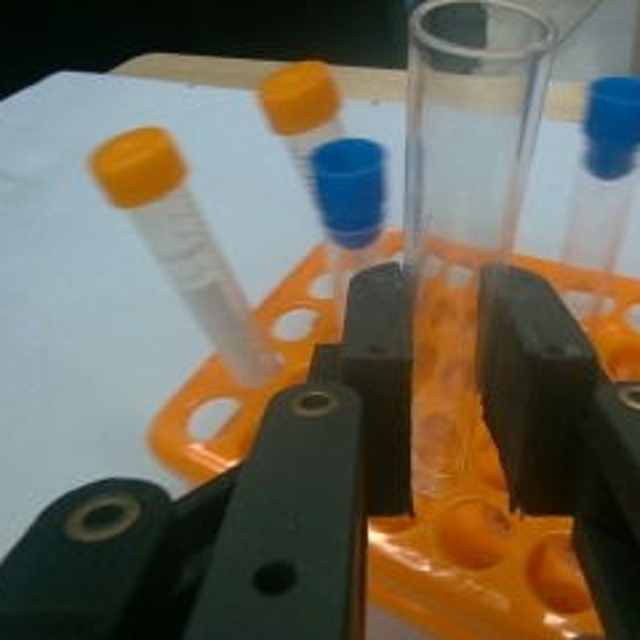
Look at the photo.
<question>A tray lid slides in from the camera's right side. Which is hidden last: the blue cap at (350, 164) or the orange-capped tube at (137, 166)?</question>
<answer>The orange-capped tube</answer>
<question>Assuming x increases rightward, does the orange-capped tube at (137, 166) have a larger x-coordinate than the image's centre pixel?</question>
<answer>No</answer>
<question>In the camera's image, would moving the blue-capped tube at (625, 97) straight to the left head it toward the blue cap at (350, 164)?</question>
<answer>Yes</answer>
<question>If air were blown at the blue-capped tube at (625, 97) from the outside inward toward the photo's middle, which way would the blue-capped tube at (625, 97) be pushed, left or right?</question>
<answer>Left</answer>
